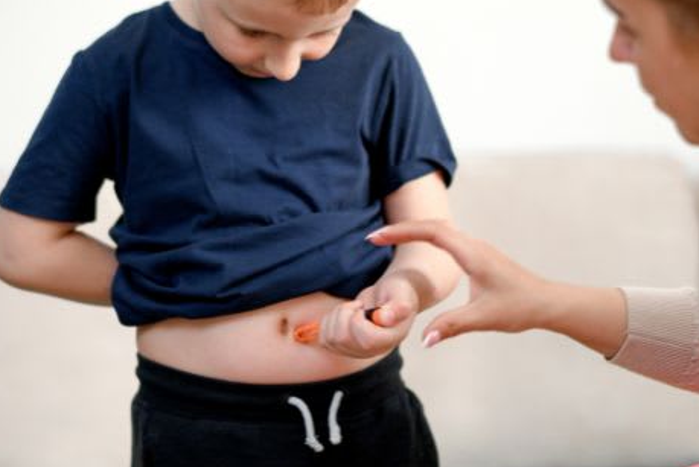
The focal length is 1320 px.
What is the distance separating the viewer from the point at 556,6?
2.27 meters

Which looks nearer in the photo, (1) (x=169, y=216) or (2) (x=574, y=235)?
(1) (x=169, y=216)

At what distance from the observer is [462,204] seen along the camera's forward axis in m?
2.07

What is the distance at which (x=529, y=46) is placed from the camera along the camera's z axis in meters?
2.27

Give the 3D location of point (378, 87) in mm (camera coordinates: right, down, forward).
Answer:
(27, -135, 1227)

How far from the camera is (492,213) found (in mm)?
2086

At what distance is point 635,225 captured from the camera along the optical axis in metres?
2.14

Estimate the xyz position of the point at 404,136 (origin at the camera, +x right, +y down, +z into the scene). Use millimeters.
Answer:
(51, -91, 1232)

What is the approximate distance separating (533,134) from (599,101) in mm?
136

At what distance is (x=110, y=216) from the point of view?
6.43 ft

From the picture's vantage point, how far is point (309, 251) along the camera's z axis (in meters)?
1.18

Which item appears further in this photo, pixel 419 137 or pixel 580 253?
pixel 580 253

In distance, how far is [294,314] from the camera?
1202 mm

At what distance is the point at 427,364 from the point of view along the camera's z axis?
2059 millimetres

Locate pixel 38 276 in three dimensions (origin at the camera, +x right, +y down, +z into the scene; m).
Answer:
(-0.29, 0.04, 1.25)

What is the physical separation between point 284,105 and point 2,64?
40.2 inches

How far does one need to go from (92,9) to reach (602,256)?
0.90 metres

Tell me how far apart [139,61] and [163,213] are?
139 millimetres

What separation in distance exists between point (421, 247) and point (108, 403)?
906 mm

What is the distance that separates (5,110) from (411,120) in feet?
3.42
